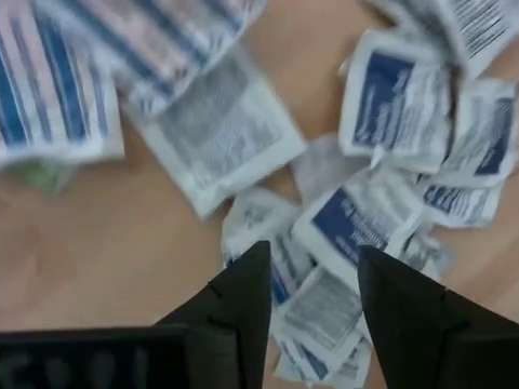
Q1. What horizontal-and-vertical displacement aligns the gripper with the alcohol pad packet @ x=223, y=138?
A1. Left 34 mm, up 31 mm.

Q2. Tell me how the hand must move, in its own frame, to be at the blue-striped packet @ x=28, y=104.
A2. Left 92 mm, up 46 mm, forward 16 mm.

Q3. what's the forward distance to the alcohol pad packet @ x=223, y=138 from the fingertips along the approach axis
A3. 35 mm.

